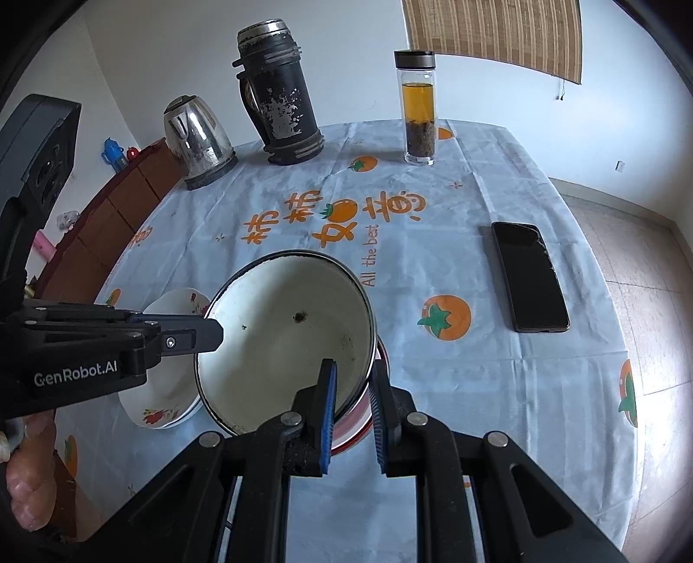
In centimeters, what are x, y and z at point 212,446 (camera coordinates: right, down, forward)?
(-4.0, 4.3, 6.1)

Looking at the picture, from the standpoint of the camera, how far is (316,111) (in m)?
1.49

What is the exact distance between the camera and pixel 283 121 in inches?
16.89

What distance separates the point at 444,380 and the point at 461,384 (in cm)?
1.6

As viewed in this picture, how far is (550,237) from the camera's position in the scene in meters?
0.29

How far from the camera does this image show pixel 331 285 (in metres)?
0.15

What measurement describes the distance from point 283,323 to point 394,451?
124 millimetres

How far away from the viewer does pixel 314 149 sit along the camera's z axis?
500 millimetres

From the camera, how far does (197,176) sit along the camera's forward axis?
54.2 centimetres

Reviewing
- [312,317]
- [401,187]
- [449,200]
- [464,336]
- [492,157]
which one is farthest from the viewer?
[492,157]

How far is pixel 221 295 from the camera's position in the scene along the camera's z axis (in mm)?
151

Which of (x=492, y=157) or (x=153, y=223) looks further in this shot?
(x=153, y=223)

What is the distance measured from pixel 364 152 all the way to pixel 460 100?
1.40 metres

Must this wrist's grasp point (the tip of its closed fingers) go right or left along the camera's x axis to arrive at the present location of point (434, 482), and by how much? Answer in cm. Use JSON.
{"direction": "right", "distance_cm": 1.9}

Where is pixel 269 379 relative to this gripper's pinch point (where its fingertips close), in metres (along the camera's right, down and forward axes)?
(-0.053, 0.016, 0.031)

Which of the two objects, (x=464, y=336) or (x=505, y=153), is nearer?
(x=464, y=336)

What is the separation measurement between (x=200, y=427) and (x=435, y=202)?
1.391 ft

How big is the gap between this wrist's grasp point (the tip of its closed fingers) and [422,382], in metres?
0.12

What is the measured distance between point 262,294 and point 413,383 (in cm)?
15.4

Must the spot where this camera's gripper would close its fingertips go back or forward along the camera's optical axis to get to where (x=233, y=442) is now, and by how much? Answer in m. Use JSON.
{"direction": "back", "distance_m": 0.060}

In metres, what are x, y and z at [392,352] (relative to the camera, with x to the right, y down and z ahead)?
(0.041, 0.052, 0.249)

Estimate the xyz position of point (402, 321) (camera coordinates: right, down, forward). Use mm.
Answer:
(53, 24, 266)

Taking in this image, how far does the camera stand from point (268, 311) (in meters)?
0.17

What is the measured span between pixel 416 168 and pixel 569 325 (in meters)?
0.35

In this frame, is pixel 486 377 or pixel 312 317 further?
pixel 486 377

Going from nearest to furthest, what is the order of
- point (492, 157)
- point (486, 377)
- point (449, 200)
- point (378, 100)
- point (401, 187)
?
point (486, 377), point (449, 200), point (401, 187), point (492, 157), point (378, 100)

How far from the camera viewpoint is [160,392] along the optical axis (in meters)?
0.25
